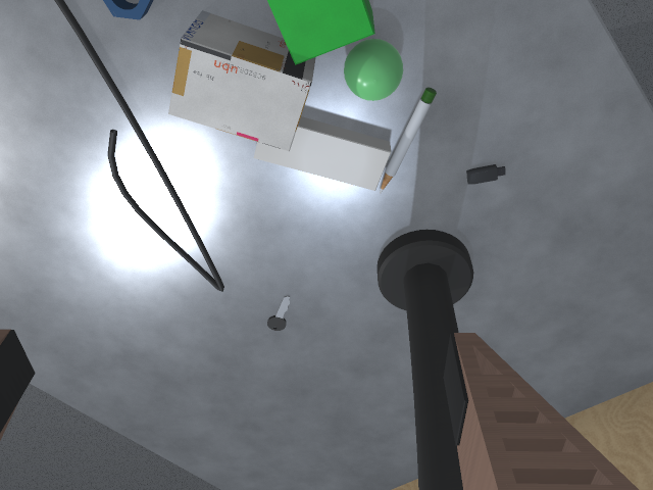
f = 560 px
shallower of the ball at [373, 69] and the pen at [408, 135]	The ball.
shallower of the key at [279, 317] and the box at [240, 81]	The box.
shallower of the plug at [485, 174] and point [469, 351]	Point [469, 351].
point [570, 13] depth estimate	39.4 cm.
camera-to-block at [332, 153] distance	44.5 cm.
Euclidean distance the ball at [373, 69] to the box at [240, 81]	9.1 cm.
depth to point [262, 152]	44.7 cm.
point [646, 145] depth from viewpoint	45.3 cm.
